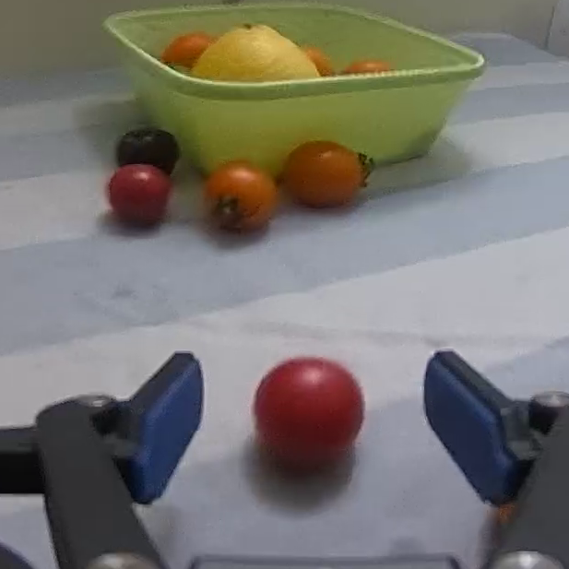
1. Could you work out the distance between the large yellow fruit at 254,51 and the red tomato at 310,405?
roughly 7.8 inches
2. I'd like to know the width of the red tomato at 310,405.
roughly 1.1 inches
